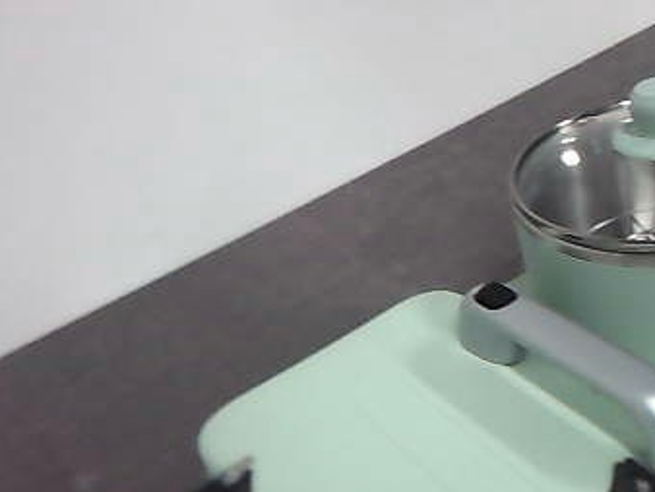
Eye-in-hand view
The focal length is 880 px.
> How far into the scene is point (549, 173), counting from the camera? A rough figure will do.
46 cm.
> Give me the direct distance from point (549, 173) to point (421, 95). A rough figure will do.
40 cm.
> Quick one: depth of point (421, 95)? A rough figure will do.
85 cm.
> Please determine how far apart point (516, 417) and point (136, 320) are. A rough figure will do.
40 cm.
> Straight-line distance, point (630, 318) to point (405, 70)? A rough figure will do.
48 cm.
